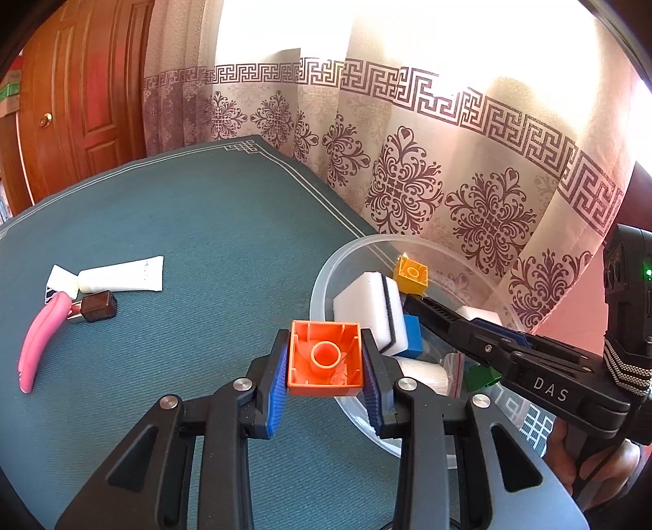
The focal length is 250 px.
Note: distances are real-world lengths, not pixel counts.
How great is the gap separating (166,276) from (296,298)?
131 mm

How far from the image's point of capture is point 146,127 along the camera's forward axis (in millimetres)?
612

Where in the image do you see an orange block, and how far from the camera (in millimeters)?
(325,359), 105 millimeters

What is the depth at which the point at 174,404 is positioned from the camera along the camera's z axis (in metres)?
0.063

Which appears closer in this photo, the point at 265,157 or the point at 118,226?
the point at 118,226

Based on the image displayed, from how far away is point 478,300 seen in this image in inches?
9.73

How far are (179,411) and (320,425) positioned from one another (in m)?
0.115

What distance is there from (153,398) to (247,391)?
125mm

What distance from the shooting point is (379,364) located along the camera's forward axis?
89mm

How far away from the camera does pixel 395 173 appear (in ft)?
0.857

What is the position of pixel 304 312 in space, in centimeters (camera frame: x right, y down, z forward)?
(-1.5, 3.4, 21.0)

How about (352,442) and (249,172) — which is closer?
(352,442)

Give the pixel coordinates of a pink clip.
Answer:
(39, 338)

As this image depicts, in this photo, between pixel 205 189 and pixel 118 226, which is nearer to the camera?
pixel 118 226

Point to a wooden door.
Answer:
[82,102]

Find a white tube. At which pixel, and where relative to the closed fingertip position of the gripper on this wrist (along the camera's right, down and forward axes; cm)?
[122,275], offset (-18.7, -3.2, 5.0)

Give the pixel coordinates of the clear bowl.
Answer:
[351, 253]

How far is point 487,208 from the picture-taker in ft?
0.816

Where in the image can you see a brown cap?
[98, 306]

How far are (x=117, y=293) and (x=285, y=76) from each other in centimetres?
51.6

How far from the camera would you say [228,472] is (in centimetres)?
4.2

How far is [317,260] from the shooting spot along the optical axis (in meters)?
0.259

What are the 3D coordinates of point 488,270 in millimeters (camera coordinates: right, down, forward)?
(209, -3, 265)
